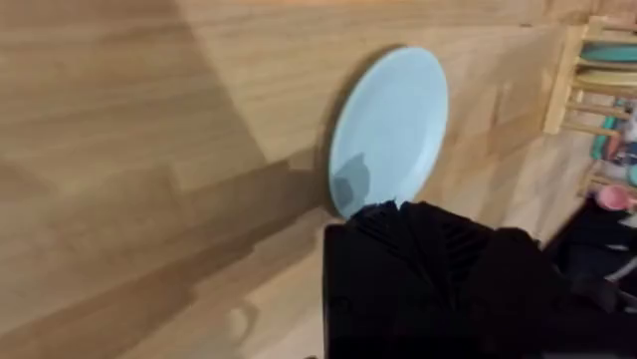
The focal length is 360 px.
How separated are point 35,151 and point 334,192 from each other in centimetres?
13.5

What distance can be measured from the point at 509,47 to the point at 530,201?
0.323 meters

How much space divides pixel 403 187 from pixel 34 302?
0.210m

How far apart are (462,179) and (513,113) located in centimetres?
10.0

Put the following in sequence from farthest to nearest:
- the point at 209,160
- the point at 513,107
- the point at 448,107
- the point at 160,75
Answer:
1. the point at 513,107
2. the point at 448,107
3. the point at 209,160
4. the point at 160,75

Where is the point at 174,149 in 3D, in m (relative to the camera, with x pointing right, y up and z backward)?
(-0.054, 0.013, -0.139)

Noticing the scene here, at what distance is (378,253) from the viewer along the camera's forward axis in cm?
15.0

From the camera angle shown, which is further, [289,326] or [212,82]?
[289,326]

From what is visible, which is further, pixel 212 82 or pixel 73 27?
pixel 212 82

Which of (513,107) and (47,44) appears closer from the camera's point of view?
(47,44)

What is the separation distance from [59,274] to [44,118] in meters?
0.055

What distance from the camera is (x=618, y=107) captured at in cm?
74.1

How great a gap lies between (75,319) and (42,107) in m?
0.079

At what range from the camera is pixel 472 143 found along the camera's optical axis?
12.93 inches

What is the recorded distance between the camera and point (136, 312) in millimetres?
153

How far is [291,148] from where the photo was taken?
7.09 inches

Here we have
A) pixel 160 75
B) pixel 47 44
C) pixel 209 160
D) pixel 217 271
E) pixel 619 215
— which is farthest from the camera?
pixel 619 215

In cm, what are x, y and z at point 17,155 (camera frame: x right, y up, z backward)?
(-8.8, 0.8, -10.7)

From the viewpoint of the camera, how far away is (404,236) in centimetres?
16.3

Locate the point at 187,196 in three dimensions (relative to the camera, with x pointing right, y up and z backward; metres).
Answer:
(-0.053, -0.006, -0.150)

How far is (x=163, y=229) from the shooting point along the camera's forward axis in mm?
148

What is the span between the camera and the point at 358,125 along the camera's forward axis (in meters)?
0.202

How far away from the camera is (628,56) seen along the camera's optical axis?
36.3 cm
